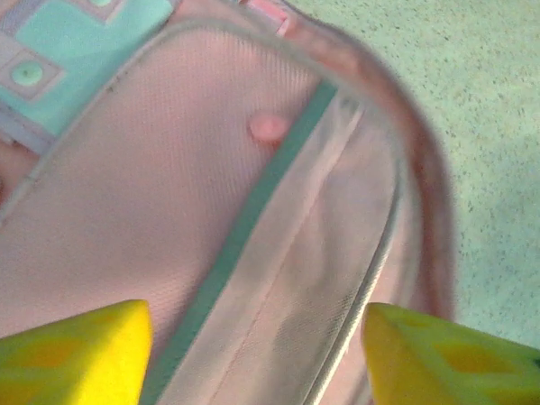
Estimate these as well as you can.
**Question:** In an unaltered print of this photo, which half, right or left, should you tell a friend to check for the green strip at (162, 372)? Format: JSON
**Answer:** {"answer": "left"}

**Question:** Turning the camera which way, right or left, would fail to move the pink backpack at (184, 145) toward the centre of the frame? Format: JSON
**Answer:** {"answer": "right"}

